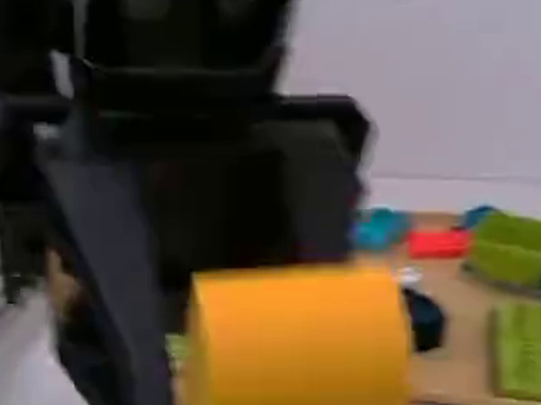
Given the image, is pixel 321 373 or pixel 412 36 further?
pixel 412 36

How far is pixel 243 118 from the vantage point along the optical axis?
17.1 cm

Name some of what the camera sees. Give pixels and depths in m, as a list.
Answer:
- block (299, 375): 0.094 m

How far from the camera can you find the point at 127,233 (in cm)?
13.9

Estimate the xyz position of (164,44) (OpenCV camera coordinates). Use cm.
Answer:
(-2.2, -3.3, 13.8)

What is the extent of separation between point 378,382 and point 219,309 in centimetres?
2.5

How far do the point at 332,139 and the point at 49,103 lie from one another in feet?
0.24

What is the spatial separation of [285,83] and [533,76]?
0.27 m

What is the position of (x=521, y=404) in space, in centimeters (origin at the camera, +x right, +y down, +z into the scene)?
(16.4, 13.2, 43.9)

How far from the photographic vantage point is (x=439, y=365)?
1.589 feet

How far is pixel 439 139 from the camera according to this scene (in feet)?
2.52

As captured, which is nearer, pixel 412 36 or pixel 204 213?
pixel 204 213

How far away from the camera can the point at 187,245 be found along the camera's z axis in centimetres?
16.9

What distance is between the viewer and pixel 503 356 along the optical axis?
45.9 centimetres

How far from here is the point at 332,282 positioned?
0.10 metres

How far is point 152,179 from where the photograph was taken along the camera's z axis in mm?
154

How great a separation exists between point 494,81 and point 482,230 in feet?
0.71

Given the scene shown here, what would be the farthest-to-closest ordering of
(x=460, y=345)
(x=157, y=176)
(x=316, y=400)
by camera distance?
(x=460, y=345) → (x=157, y=176) → (x=316, y=400)
